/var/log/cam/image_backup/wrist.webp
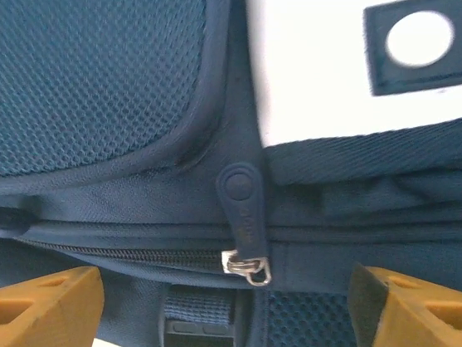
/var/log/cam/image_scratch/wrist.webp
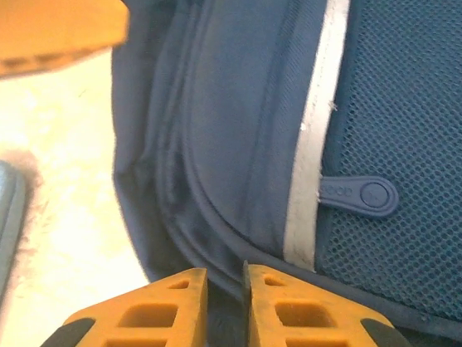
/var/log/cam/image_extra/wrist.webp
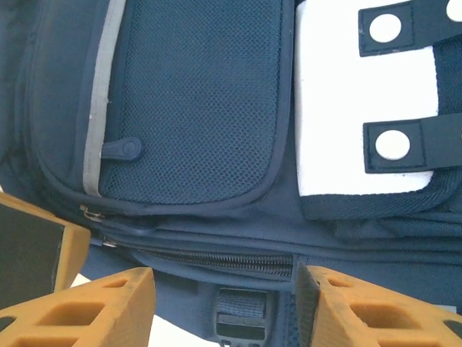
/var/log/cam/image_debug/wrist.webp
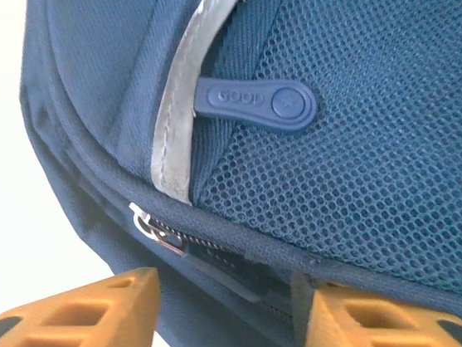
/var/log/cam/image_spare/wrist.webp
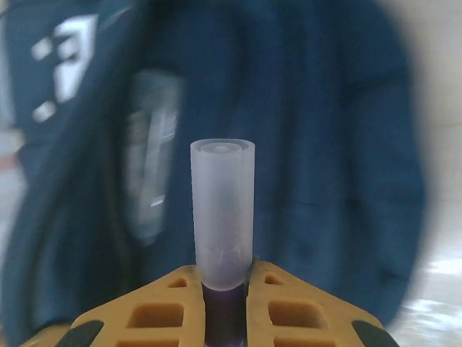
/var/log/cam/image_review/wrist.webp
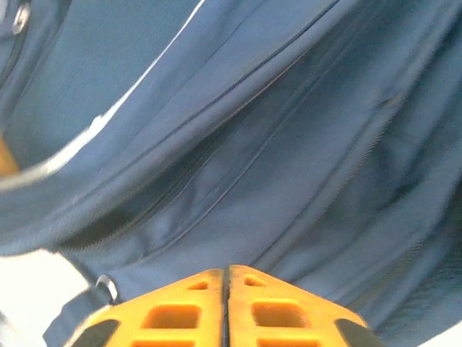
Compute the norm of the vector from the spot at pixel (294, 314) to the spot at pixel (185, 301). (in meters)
0.024 meters
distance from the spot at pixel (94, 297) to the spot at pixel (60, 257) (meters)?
0.056 meters
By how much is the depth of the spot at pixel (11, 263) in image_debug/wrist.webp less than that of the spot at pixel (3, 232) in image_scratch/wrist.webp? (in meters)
0.039 meters
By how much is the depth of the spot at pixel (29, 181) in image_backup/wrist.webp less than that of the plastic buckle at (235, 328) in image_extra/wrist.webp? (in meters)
0.081 meters
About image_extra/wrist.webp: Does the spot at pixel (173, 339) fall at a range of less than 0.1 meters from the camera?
nope
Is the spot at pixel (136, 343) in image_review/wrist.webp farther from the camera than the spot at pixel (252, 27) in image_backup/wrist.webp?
nope
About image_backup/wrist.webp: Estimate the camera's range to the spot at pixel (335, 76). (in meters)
0.086 meters
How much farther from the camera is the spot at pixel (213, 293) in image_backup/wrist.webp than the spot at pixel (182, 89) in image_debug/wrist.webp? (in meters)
0.036 meters
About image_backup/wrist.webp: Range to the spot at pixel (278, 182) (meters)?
0.096 meters
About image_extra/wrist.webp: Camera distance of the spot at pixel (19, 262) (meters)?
0.123 meters
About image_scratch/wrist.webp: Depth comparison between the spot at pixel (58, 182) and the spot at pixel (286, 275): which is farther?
the spot at pixel (58, 182)
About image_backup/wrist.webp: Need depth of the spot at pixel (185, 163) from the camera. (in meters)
0.098 meters
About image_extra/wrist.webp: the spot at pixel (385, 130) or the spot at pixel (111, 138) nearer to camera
the spot at pixel (385, 130)
